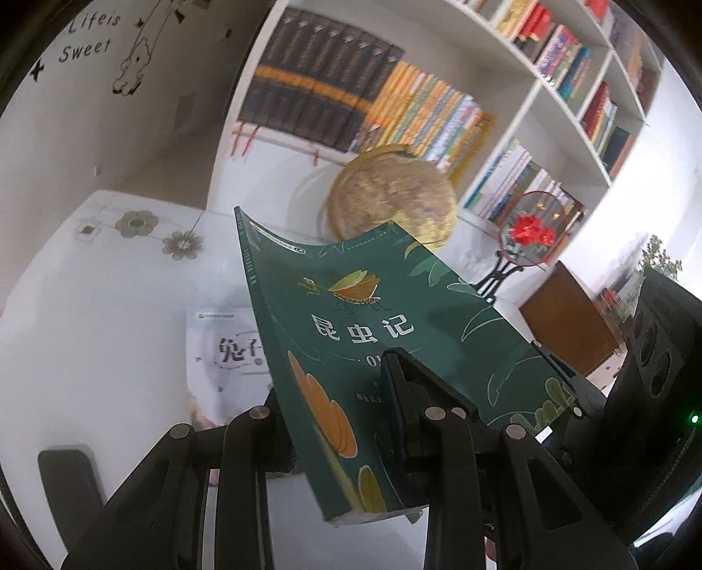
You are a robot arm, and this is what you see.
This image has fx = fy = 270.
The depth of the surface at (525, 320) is 0.814 m.
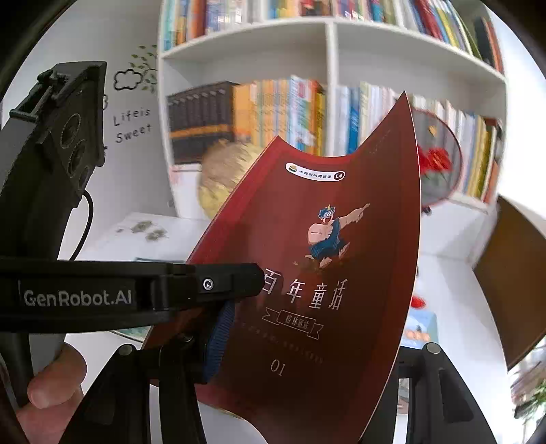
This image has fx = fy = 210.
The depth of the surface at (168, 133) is 0.543 m.
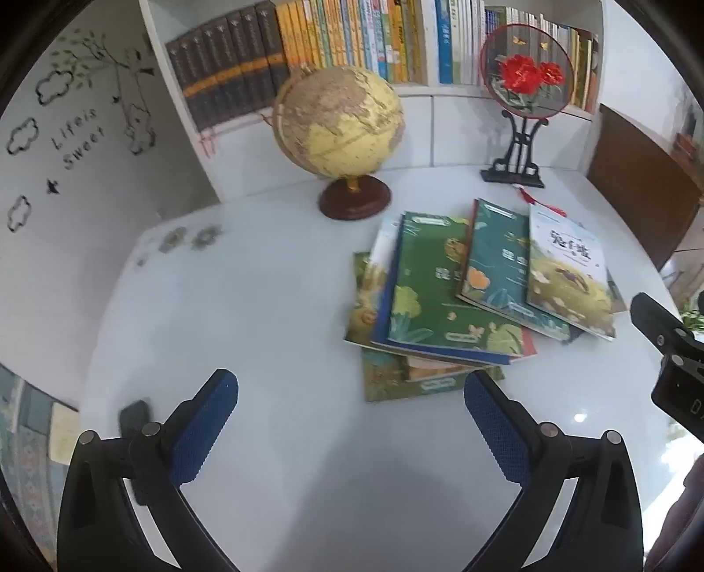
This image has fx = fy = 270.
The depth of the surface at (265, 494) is 0.233 m.
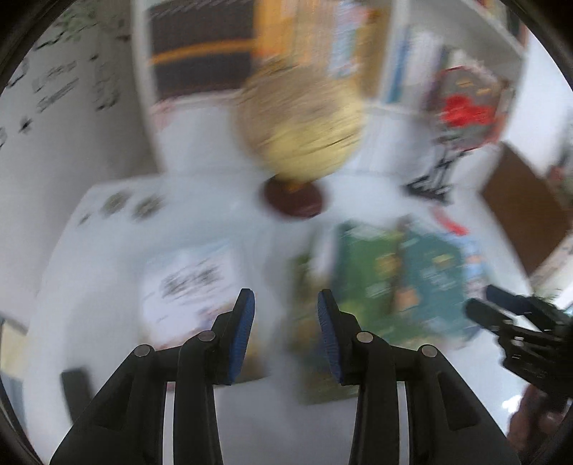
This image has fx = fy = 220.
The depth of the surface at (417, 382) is 0.053 m.
